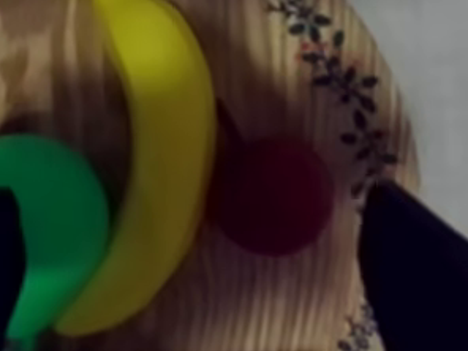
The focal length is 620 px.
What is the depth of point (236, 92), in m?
0.256
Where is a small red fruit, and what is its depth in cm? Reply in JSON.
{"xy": [269, 195], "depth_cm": 22.7}
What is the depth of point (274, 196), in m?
0.226
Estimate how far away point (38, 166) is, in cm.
20.6
